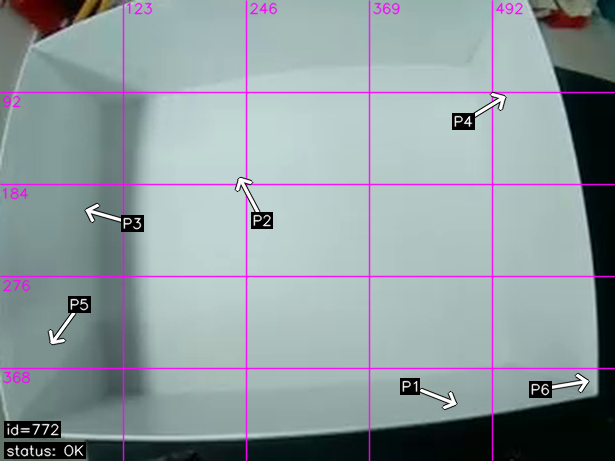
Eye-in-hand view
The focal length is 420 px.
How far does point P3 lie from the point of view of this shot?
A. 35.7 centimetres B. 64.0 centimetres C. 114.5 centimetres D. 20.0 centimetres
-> A
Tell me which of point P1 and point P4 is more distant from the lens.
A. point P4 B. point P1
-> A
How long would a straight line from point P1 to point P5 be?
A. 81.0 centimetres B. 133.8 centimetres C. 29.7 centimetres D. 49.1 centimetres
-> C
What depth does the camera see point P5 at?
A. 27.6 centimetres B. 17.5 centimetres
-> A
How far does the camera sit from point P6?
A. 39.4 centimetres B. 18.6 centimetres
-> B
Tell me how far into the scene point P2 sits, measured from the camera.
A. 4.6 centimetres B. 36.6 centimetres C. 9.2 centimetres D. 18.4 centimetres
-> B
